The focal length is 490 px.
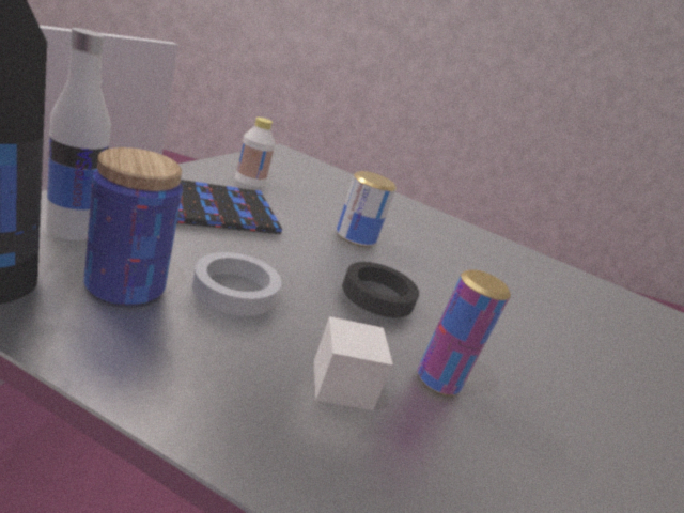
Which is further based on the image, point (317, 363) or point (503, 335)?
point (503, 335)

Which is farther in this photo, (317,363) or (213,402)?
(317,363)

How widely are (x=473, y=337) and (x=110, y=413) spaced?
0.34 m

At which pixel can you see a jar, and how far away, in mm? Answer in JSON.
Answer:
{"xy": [131, 224], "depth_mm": 459}

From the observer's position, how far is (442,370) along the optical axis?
1.693ft

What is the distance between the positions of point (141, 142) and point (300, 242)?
785mm

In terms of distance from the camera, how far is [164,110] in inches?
53.09

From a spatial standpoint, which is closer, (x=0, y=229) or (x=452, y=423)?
(x=0, y=229)

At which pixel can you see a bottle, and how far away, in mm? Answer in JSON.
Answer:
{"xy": [255, 154], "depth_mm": 895}

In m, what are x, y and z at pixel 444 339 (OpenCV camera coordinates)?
(0.106, 0.086, 0.509)

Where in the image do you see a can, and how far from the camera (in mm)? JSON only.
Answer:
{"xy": [463, 331], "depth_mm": 494}

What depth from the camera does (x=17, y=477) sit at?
41.10 inches

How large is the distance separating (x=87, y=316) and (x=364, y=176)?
0.47m

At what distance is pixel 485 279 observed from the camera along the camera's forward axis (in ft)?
1.64

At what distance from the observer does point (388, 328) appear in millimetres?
619

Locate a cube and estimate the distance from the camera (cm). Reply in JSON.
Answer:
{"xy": [352, 363], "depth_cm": 44.9}

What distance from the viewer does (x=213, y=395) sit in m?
0.43

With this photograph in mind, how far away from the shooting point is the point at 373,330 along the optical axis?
494 mm

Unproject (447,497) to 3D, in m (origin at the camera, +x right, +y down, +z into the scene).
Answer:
(0.088, 0.202, 0.410)

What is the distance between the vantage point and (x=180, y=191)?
0.49m

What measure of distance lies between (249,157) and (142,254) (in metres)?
0.46
